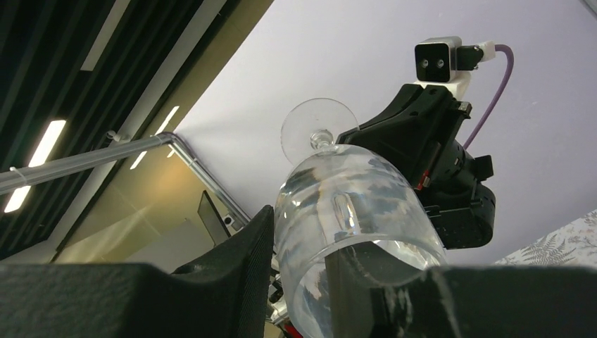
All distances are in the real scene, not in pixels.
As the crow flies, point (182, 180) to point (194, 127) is 2.24 m.
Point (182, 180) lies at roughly 3.08 m from the camera.
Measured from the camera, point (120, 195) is 3.37 m away.
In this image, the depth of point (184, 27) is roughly 2.46 m.
